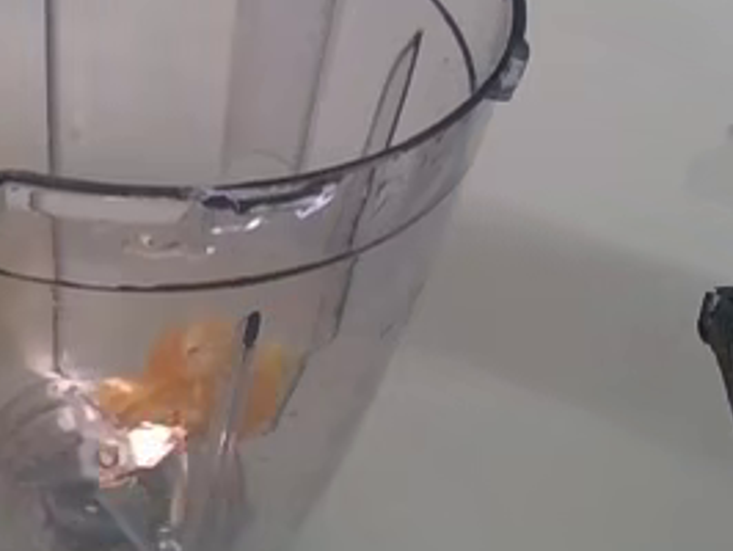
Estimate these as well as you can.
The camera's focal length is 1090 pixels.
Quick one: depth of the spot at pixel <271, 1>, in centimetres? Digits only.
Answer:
24.9
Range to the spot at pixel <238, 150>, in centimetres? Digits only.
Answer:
28.0
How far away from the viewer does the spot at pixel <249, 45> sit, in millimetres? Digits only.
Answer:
257
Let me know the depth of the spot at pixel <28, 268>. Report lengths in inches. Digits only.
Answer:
5.7
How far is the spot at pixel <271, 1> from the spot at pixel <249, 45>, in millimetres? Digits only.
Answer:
13
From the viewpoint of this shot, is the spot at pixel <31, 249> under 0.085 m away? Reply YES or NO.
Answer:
NO
